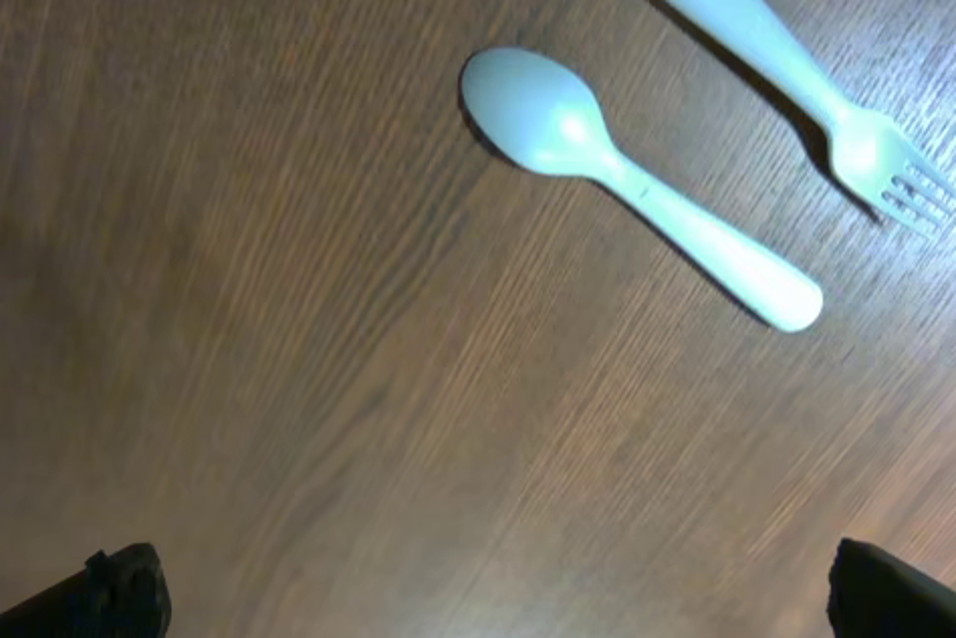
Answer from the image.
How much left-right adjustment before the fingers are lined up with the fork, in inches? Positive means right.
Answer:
+5.6
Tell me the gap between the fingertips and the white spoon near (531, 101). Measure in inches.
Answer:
6.6
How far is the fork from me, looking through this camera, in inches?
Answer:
9.1
